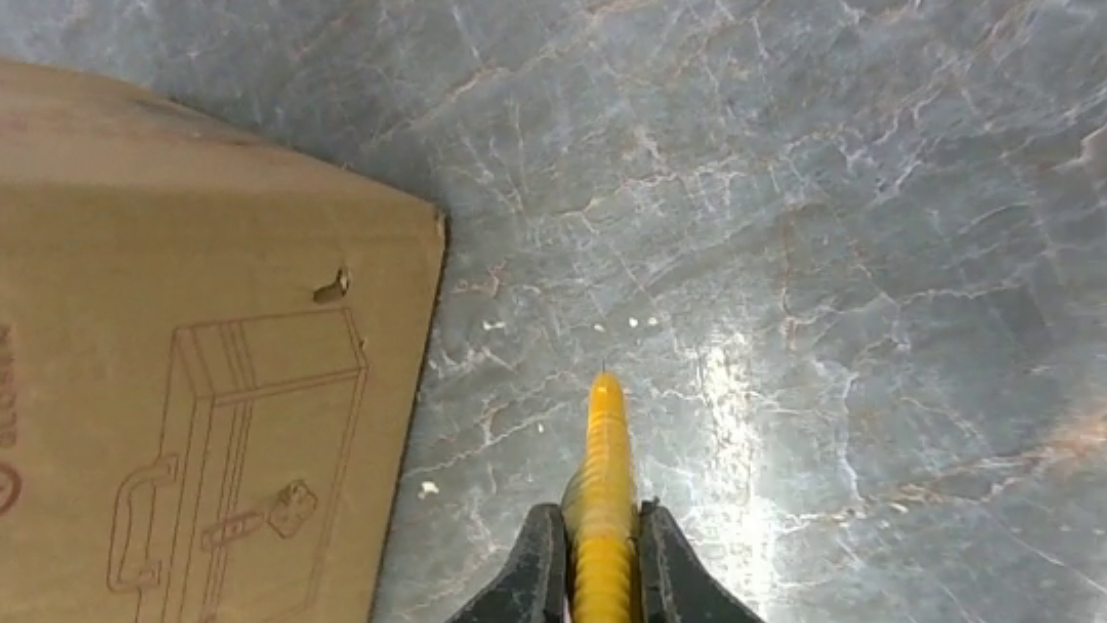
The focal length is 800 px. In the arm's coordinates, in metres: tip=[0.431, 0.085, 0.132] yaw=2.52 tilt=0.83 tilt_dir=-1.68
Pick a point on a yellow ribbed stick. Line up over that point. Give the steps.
Yellow ribbed stick: at (601, 511)
Spot straight below the gripper: (784, 423)
Error right in the image ≈ 0.010 m, ignoring height (the point only appears left of the landing spot because of the viewpoint)
Error up in the image ≈ 0.008 m, ignoring height (the point only appears below the landing spot because of the viewpoint)
Image right, in the arm's axes = (cos(yaw), sin(yaw)) = (cos(2.52), sin(2.52)) = (-0.813, 0.582)
Image up, in the arm's axes = (-sin(yaw), cos(yaw)) = (-0.582, -0.813)
Move = error right × image right + error up × image up = 0.010 × (-0.813, 0.582) + 0.008 × (-0.582, -0.813) = (-0.013, -0.001) m
Target = tip + move = (0.431, 0.085) + (-0.013, -0.001) = (0.418, 0.084) m
Length of the move = √((-0.013)² + (-0.001)²) = 0.013 m
Lined up already (within 0.02 m)? 0.013 < 0.02, so yes
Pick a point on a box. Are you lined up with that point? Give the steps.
Box: at (199, 302)
Spot straight below the gripper: (784, 423)
Error right in the image ≈ -0.125 m
Error up in the image ≈ 0.040 m
Image right, in the arm's axes = (cos(yaw), sin(yaw)) = (cos(2.52), sin(2.52)) = (-0.813, 0.582)
Image up, in the arm's axes = (-sin(yaw), cos(yaw)) = (-0.582, -0.813)
Move = error right × image right + error up × image up = -0.125 × (-0.813, 0.582) + 0.040 × (-0.582, -0.813) = (0.078, -0.105) m
Target = tip + move = (0.431, 0.085) + (0.078, -0.105) = (0.509, -0.020) m
Length of the move = √(0.078² + (-0.105)²) = 0.131 m
Lined up (within 0.02 m)? 0.131 ≥ 0.02, so no
